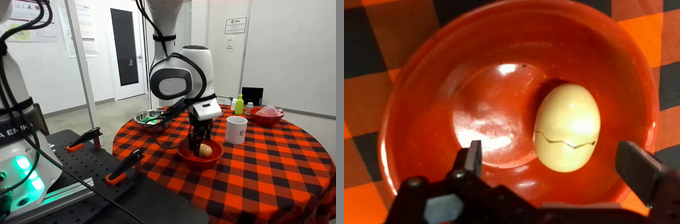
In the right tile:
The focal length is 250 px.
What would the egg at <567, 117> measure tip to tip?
I'd guess 0.062 metres.

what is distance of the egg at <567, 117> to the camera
Estimated at 0.160 metres.

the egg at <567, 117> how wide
The egg at <567, 117>: about 0.044 metres.

